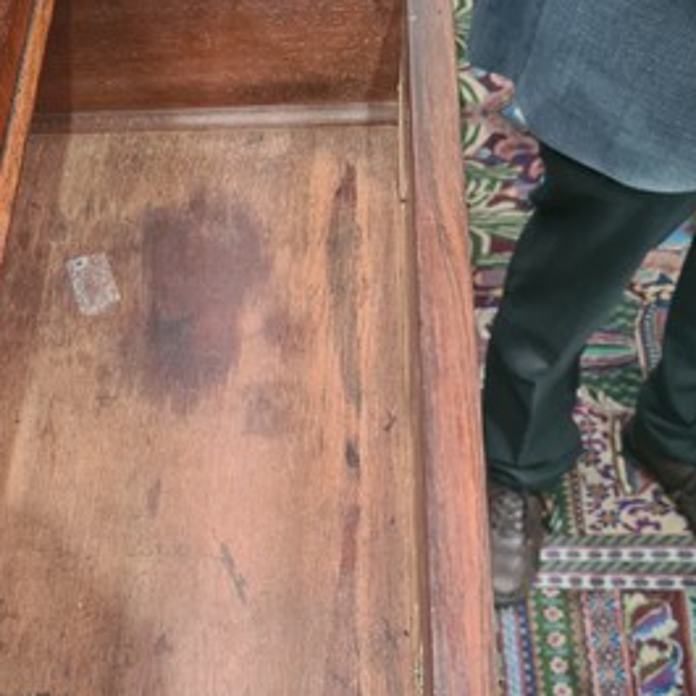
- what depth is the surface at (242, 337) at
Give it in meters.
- It's roughly 1.46 m from the lens.
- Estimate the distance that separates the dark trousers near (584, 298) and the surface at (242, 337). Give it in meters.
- roughly 0.39 m
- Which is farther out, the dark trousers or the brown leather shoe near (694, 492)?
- I'd go with the brown leather shoe.
